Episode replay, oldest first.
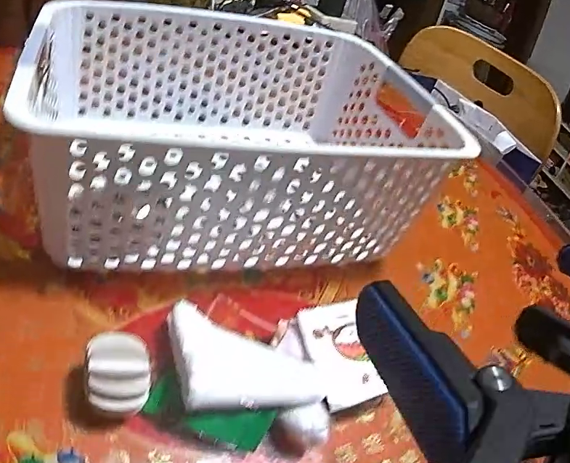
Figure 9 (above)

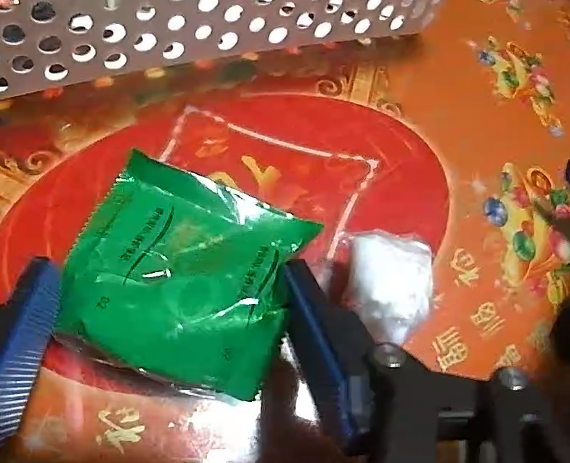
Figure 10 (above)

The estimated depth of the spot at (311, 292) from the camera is 11.1 centimeters.
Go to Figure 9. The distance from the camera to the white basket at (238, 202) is 24.5 centimeters.
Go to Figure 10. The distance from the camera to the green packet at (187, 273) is 12.0 centimeters.
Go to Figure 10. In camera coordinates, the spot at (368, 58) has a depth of 21.6 centimeters.
